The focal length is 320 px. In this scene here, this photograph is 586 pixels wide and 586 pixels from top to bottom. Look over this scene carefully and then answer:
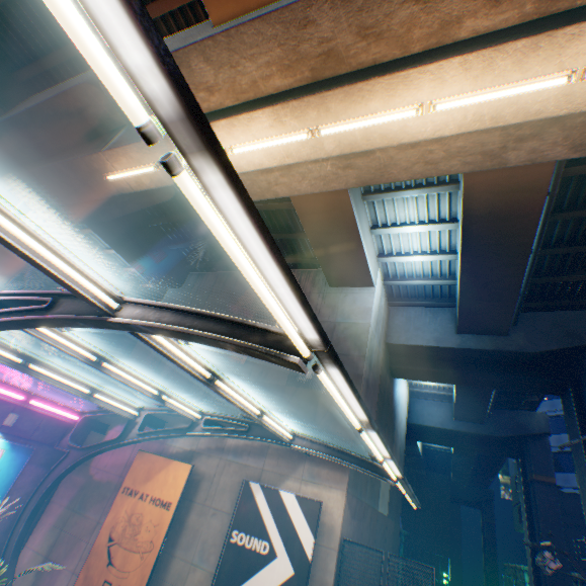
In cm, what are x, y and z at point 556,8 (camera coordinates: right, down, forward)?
(444, -480, 530)

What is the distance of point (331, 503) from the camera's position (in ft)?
32.8

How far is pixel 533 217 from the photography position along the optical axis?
31.0 feet

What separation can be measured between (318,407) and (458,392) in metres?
13.7

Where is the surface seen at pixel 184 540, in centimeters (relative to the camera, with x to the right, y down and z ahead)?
(-356, 817, 1089)

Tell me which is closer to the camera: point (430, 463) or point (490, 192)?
point (490, 192)

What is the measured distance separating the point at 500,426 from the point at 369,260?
65.3 feet

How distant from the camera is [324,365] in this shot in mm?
3476

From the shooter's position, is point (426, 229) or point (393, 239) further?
point (393, 239)

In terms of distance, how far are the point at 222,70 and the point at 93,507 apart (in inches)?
617

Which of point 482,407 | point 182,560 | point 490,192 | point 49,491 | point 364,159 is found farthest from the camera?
point 482,407

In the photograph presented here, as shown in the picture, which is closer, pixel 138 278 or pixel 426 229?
pixel 426 229

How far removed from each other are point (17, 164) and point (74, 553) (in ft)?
47.4

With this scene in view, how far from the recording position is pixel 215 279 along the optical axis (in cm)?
1843

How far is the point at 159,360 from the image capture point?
16.2 metres

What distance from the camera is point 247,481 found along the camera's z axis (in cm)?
1044

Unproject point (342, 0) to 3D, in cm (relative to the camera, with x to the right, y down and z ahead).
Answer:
(93, -548, 596)

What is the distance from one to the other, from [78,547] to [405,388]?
2036 centimetres

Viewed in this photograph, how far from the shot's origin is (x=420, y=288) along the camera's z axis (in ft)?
52.6

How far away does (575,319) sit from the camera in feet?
45.6

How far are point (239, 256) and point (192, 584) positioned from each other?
12405 millimetres

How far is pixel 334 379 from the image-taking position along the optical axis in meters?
3.73

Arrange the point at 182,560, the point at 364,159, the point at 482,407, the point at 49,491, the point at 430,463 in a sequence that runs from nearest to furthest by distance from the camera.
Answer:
the point at 364,159 → the point at 182,560 → the point at 49,491 → the point at 482,407 → the point at 430,463
